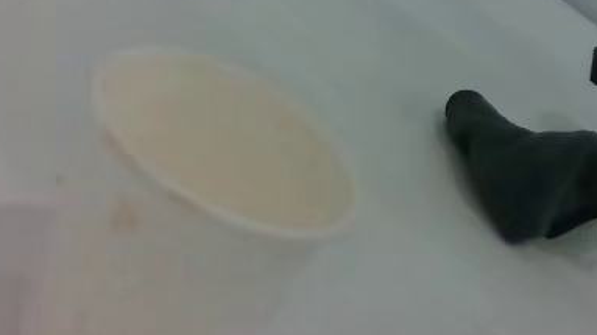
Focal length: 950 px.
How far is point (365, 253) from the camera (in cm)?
38.3
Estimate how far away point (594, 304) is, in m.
0.450
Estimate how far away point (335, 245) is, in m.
0.375
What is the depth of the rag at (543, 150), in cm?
48.6
